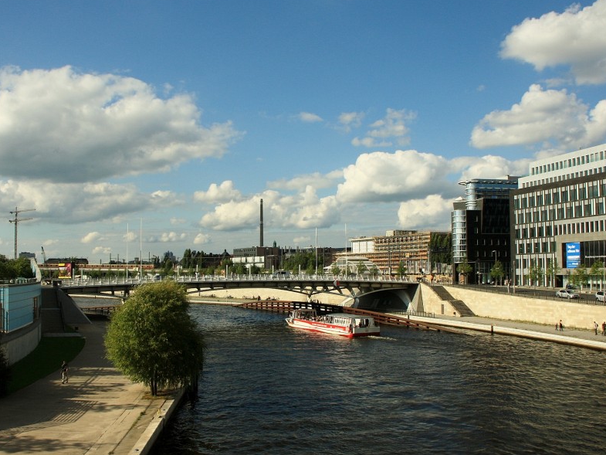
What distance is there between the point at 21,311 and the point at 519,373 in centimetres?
4354

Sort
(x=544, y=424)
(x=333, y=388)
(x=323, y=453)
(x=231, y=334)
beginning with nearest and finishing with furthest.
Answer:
(x=323, y=453)
(x=544, y=424)
(x=333, y=388)
(x=231, y=334)

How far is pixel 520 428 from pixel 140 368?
74.5 ft

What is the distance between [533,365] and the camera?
5062 cm

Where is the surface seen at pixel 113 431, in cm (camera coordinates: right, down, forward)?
(-909, 980, 2576)

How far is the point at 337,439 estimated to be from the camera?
2966 cm

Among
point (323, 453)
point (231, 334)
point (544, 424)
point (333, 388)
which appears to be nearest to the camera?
point (323, 453)

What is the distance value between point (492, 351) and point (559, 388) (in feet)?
55.9

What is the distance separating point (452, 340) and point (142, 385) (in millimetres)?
44357

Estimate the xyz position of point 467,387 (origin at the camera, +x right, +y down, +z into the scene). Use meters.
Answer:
(12.36, 12.08, 42.18)

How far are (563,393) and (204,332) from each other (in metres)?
47.0

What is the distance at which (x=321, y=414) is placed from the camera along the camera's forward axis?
3437cm

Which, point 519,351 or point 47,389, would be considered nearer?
point 47,389

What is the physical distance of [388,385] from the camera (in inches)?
1708

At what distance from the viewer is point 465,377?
45.7 meters

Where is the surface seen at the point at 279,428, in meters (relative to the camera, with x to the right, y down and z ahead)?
(-1.39, 11.51, 31.31)

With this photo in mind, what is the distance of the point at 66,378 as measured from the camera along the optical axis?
36.2 m

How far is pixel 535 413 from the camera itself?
35091 mm

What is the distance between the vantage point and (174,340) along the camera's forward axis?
34.3 metres

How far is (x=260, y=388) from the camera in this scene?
41013 millimetres

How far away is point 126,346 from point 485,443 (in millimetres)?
21268

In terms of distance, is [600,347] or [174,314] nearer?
[174,314]

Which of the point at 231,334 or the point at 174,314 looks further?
the point at 231,334
